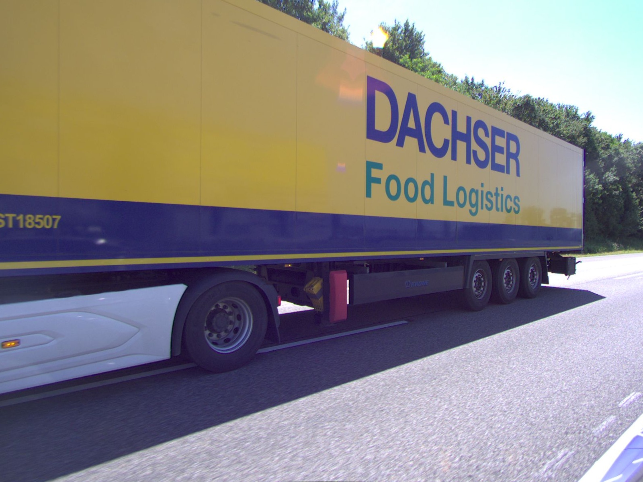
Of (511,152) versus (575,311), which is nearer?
(575,311)

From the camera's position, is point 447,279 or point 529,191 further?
point 529,191

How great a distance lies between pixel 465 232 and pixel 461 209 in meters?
0.42

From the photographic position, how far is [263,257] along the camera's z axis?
178 inches

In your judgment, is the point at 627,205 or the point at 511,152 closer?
the point at 511,152

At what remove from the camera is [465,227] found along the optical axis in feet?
23.9

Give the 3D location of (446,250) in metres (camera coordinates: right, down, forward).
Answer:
(2.18, 0.16, 6.90)

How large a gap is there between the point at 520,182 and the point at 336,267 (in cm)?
532

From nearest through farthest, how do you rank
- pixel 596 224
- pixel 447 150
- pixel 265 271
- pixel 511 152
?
1. pixel 265 271
2. pixel 447 150
3. pixel 511 152
4. pixel 596 224

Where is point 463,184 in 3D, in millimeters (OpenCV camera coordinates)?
(2623, -994, 7270)

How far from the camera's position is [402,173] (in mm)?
6134

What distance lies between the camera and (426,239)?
652 cm

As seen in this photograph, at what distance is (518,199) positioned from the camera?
28.6 ft

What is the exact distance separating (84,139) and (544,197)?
9.70 metres

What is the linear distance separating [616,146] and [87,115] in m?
65.4

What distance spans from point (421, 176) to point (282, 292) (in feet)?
10.3

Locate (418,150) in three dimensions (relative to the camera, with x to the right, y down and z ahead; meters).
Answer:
(1.56, -1.41, 6.38)

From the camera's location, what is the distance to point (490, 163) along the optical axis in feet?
25.9

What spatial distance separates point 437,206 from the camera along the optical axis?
6.73 m

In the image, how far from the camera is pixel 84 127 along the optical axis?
134 inches

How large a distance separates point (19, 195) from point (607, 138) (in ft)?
212

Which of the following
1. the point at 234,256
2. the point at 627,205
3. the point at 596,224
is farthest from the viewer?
the point at 627,205

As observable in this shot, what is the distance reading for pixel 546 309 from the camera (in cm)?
802
